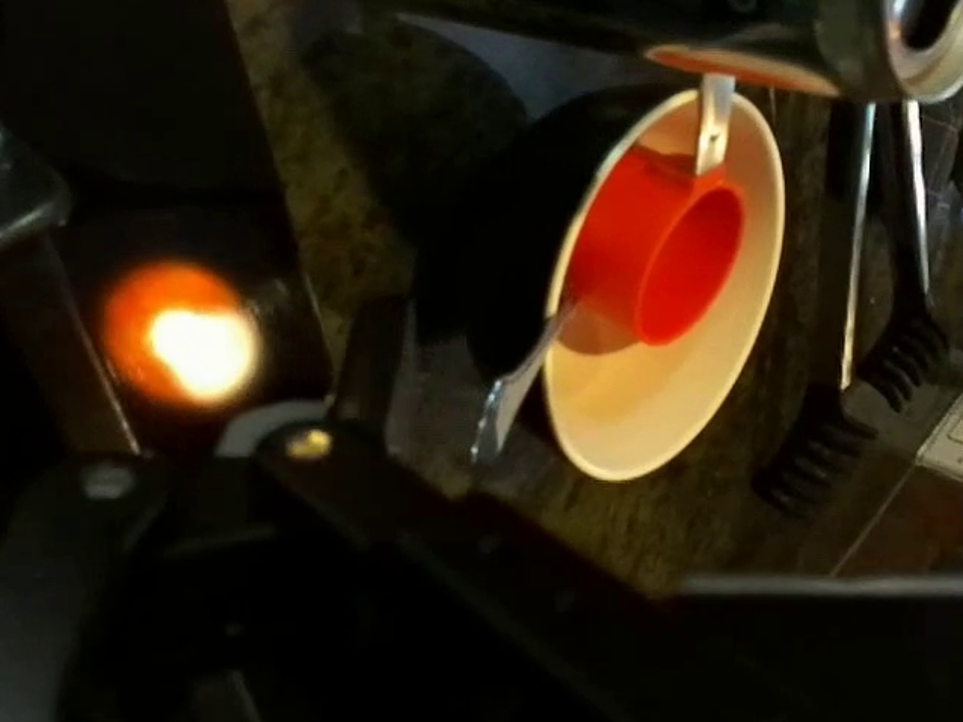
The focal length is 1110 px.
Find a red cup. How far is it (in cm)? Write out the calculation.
Pixel: (654, 249)
Endpoints: (622, 329), (692, 165)
Size in pixels = √((692 - 622)² + (329 - 165)²) = 178 px
Real size ≈ 4.9 cm
Distance = focal length × real size / size in pixels = 1110 × 4.9 / 178 = 30.6 cm
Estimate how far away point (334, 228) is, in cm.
29.5
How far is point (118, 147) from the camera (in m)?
0.243
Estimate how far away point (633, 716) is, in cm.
7.1
